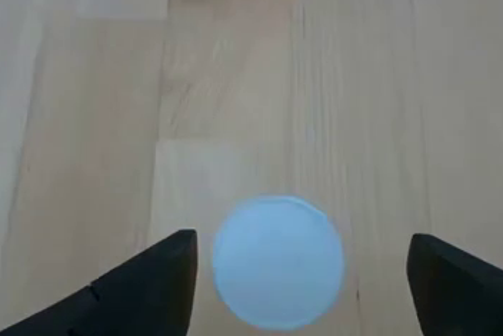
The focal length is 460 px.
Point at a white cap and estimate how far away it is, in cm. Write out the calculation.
Pixel: (279, 253)
Edges: (278, 196), (278, 329)
Span in the image = 329 − 196 = 133 px
Actual span ≈ 2.5 cm
Distance from the camera = focal length × actual span ÷ span in the image = 460 × 2.5 ÷ 133 = 8.6 cm
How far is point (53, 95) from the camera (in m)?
0.17
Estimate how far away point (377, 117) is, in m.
0.17
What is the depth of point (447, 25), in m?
0.17
